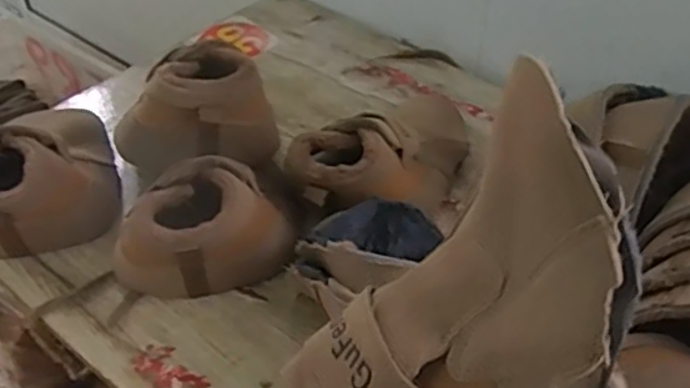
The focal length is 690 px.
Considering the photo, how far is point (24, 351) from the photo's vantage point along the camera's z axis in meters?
1.111

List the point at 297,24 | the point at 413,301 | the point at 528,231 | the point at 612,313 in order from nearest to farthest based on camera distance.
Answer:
the point at 612,313, the point at 528,231, the point at 413,301, the point at 297,24

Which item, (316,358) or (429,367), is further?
(316,358)

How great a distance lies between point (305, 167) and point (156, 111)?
0.159 m

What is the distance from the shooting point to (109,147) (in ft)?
2.694

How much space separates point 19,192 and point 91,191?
2.92 inches

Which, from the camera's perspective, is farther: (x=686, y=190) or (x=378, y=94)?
(x=378, y=94)

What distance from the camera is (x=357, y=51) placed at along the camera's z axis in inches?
39.03

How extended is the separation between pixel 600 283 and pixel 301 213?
0.488 metres

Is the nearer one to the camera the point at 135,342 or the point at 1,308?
the point at 135,342

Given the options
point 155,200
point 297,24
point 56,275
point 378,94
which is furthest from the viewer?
point 297,24

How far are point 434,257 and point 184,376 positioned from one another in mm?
356

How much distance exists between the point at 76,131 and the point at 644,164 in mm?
636

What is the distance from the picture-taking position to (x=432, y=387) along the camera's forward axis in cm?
29.0

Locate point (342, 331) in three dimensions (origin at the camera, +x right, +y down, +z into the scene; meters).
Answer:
(-0.001, 0.062, 0.317)

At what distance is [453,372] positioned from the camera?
284mm

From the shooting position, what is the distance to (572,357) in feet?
0.834

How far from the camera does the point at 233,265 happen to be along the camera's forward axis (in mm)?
643

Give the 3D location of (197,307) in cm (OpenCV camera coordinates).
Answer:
(-13.8, 10.7, 66.8)

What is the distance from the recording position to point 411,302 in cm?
31.4

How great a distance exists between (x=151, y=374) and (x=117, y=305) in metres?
0.090

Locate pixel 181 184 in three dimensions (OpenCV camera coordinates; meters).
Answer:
(-0.145, -0.009, 0.632)

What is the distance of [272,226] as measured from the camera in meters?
0.645
